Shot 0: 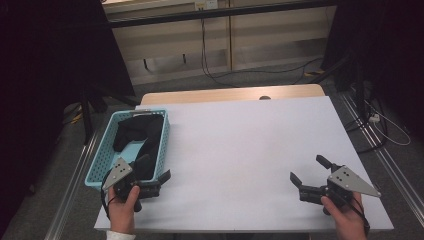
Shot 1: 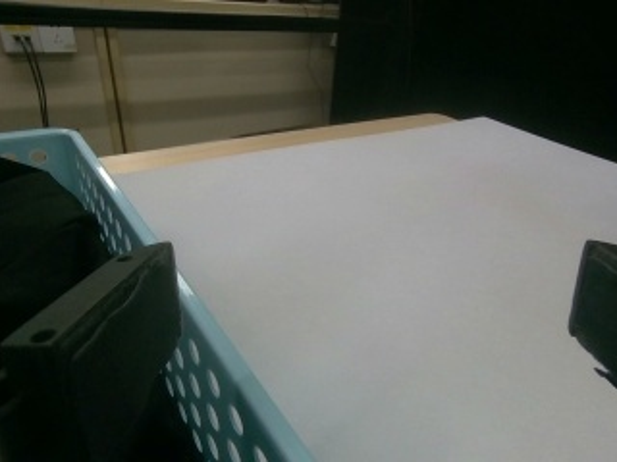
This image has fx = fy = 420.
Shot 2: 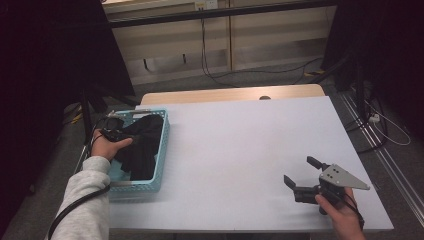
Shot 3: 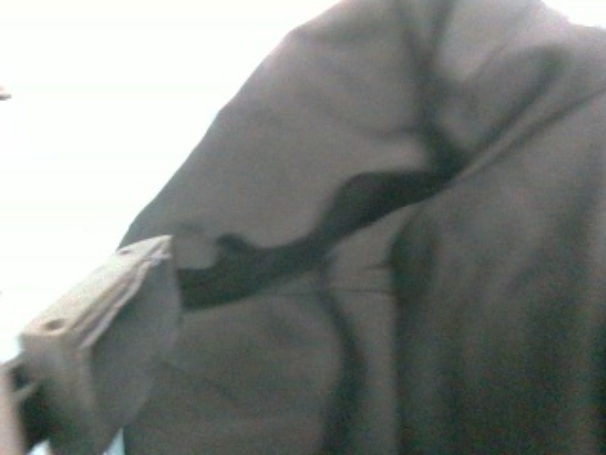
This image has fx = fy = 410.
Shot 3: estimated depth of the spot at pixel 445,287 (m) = 0.19
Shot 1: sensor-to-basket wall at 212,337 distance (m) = 0.13
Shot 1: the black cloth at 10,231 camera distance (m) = 0.21
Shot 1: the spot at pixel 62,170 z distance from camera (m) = 0.27
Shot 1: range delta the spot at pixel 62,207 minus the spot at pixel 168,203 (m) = -0.14
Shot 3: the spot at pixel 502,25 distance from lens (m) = 0.21
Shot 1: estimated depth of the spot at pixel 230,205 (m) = 0.38
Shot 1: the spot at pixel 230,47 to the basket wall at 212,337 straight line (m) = 1.56
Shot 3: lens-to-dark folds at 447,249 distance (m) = 0.20
